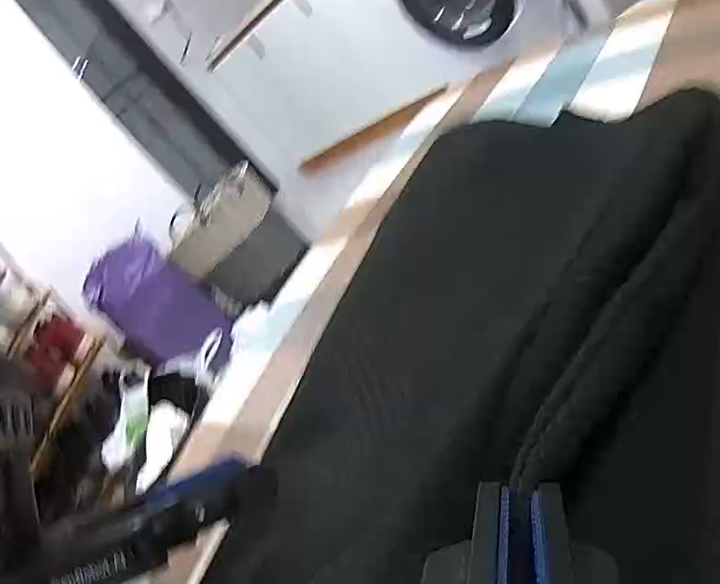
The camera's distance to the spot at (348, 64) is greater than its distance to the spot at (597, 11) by 1.16 m.
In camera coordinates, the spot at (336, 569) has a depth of 0.20 m.
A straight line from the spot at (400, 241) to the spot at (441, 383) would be 0.12 m long.
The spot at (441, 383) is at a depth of 0.23 m.
